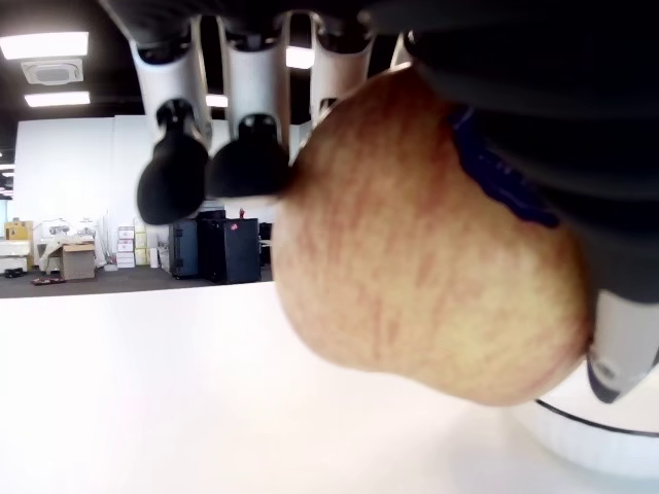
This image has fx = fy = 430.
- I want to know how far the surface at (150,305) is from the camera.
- 19.3 inches
